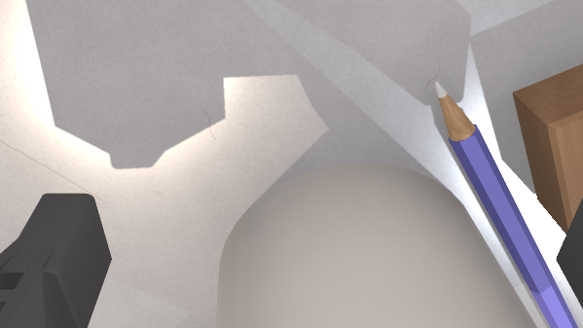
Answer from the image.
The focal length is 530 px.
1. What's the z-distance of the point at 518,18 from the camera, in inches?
4.7 inches
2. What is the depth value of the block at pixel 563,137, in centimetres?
11.4 centimetres
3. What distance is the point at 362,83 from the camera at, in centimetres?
12.6 centimetres
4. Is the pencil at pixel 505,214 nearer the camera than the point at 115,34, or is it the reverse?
The point at 115,34
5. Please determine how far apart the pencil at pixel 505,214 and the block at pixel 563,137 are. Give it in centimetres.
3.2 centimetres
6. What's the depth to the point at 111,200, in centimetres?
13.7 centimetres
